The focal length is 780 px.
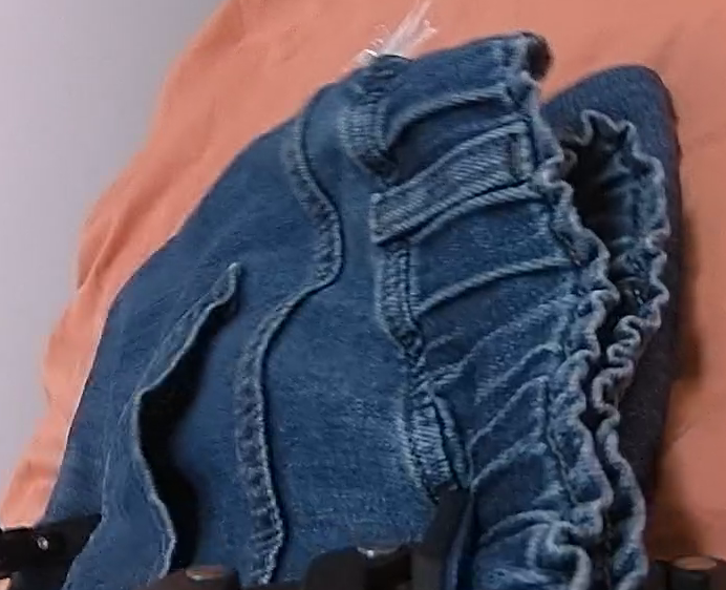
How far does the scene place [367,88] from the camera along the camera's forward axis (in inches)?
6.56

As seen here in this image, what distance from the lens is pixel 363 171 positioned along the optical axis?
0.163m

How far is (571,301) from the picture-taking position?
131mm

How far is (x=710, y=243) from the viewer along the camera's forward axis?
0.540ft

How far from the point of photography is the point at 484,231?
143 mm

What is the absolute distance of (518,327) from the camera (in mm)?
134

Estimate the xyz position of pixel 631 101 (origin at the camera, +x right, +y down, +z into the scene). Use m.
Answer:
(0.066, -0.050, 0.186)

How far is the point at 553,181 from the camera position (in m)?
0.138

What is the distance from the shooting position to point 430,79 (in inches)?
6.23

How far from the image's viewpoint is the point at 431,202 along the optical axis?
0.496 feet

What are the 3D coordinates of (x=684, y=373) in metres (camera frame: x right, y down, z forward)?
(0.068, 0.016, 0.155)

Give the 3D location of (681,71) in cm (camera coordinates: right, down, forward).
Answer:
(8.5, -6.4, 19.8)
